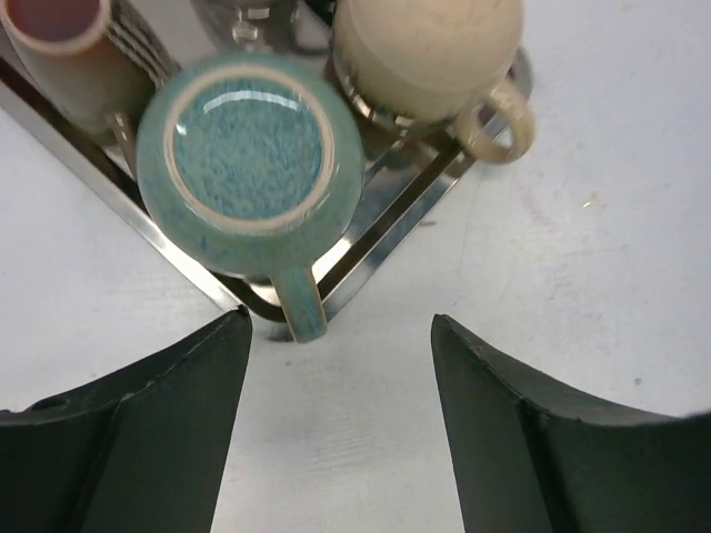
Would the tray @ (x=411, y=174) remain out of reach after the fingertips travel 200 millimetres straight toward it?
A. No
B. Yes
A
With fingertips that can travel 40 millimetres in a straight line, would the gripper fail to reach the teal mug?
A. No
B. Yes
B
